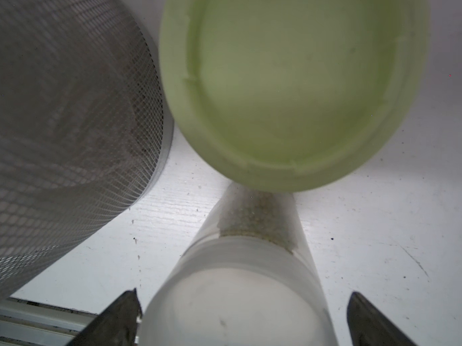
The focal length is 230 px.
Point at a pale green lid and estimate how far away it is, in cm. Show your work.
Location: (293, 58)
Opposite edges: (163, 84), (417, 84)
Apparent size = 417 − 163 = 254 px
Actual size ≈ 7.8 cm
Distance = focal length × actual size ÷ apparent size = 230 × 7.8 ÷ 254 = 7.1 cm
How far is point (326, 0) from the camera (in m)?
0.068
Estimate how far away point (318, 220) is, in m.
0.190
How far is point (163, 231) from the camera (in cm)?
21.0
